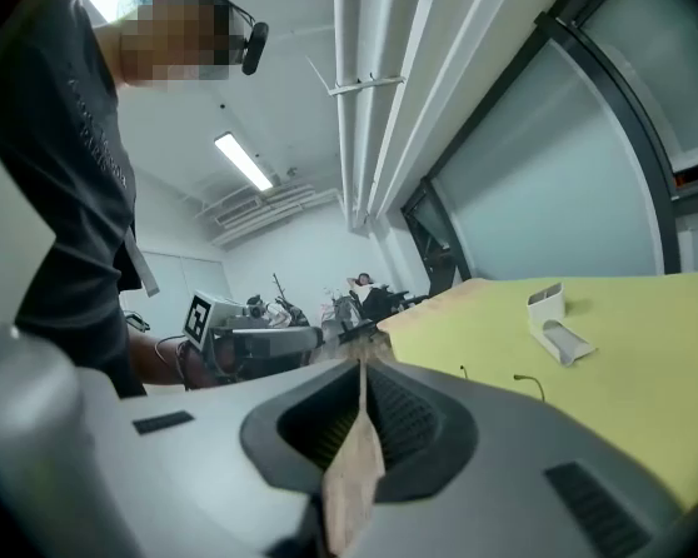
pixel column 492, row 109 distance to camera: 71.1 centimetres
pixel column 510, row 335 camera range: 45.7 centimetres
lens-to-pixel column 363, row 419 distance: 135.9 centimetres
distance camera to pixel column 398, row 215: 269.5 centimetres
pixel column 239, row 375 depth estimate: 20.6 centimetres
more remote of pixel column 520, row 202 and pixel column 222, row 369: pixel column 520, row 202
